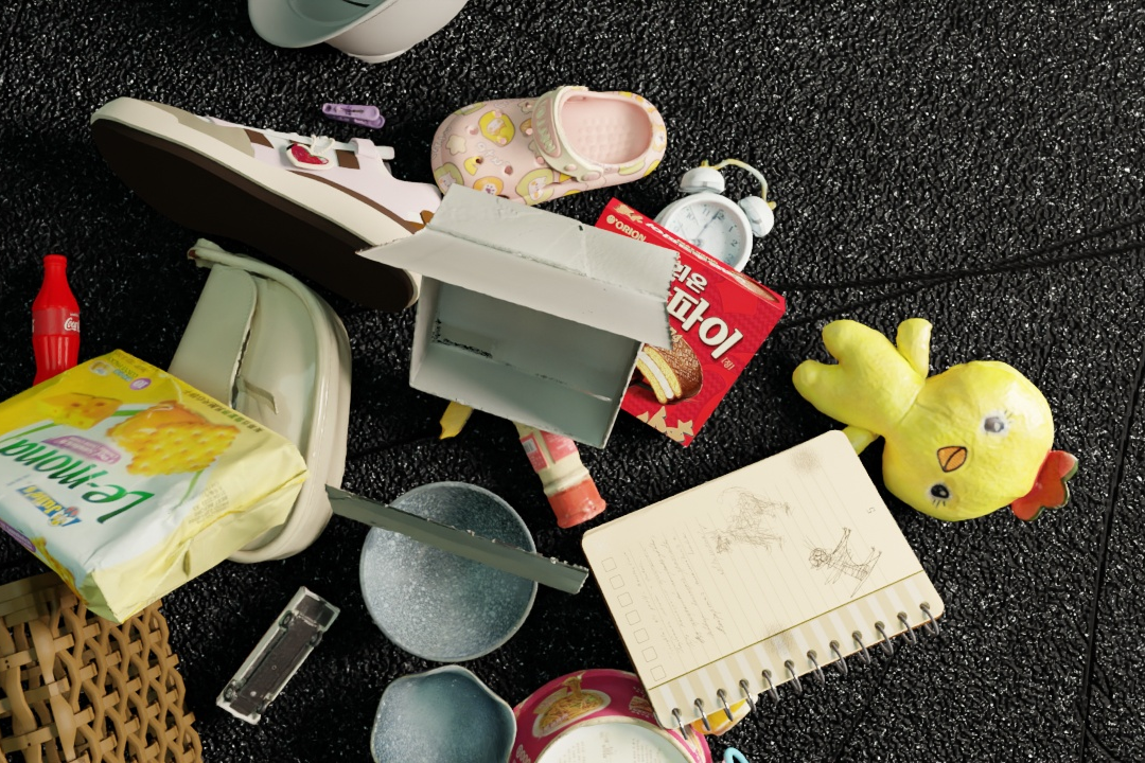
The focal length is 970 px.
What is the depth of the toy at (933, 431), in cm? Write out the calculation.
Opposite edges: (822, 332), (1068, 497)
Real span across the view ≈ 23.2 cm
Span in pixels = sqrt((1068 - 822)^2 + (497 - 332)^2) = 296 px
Depth = focal length * real span / span in pixels = 970 * 23.2 / 296 = 76.0 cm
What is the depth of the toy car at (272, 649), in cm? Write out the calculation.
Opposite edges: (322, 598), (233, 715)
Real span across the view ≈ 11.8 cm
Span in pixels = sqrt((322 - 233)^2 + (715 - 598)^2) = 147 px
Depth = focal length * real span / span in pixels = 970 * 11.8 / 147 = 77.9 cm
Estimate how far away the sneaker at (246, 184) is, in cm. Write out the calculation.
Opposite edges: (89, 118), (436, 209)
Real span across the view ≈ 28.8 cm
Span in pixels = sqrt((436 - 89)^2 + (209 - 118)^2) = 359 px
Depth = focal length * real span / span in pixels = 970 * 28.8 / 359 = 77.8 cm
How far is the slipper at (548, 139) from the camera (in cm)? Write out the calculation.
Opposite edges: (431, 168), (663, 122)
Real span across the view ≈ 18.9 cm
Span in pixels = sqrt((663 - 431)^2 + (168 - 122)^2) = 237 px
Depth = focal length * real span / span in pixels = 970 * 18.9 / 237 = 77.4 cm
